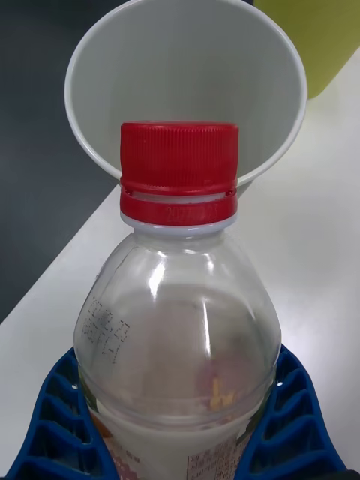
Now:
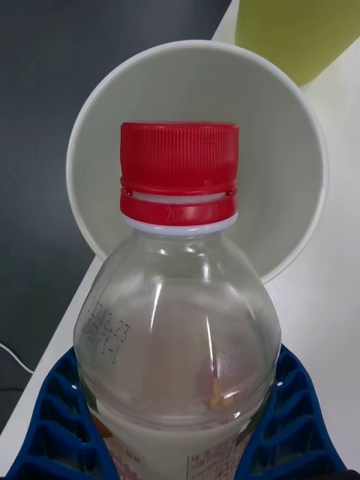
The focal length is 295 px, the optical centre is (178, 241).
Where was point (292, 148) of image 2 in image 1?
[278, 94]
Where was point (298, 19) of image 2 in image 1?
[296, 16]
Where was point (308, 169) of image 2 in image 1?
[290, 104]
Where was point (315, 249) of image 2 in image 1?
[308, 246]
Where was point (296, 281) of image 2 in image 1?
[286, 276]
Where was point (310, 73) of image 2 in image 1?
[310, 85]
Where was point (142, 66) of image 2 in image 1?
[150, 9]
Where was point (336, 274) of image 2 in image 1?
[329, 275]
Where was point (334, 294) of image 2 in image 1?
[326, 295]
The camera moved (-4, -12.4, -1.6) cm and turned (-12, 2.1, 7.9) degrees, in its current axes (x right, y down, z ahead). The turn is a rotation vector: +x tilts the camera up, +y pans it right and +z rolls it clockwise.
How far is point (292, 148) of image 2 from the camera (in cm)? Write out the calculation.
In image 1: (278, 94)
Lens distortion: small
Corrected for the turn = (278, 94) rotated by (12, -2.1, -7.9) degrees = (251, -5)
Parallax in y = -5 − 148 = -153 px
Pixels from centre = -5 − 241 = -246 px
Depth = (focal length × move down − pixels from centre × move ahead) ÷ parallax = (295 × (-12.4) − (-246) × (-1.6)) ÷ (-153) = (-3658 − 393.6) ÷ (-153) = -4051.6 ÷ (-153) = 26.5 cm
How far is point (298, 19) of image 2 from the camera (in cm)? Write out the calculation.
In image 1: (296, 16)
Lens distortion: small
Corrected for the turn = (296, 16) rotated by (12, -2.1, -7.9) degrees = (265, -116)
Parallax in y = -116 − 19 = -135 px
Pixels from centre = -116 − 241 = -357 px
Depth = (focal length × move down − pixels from centre × move ahead) ÷ parallax = (295 × (-12.4) − (-357) × (-1.6)) ÷ (-135) = (-3658 − 571.2) ÷ (-135) = -4229.2 ÷ (-135) = 31.3 cm
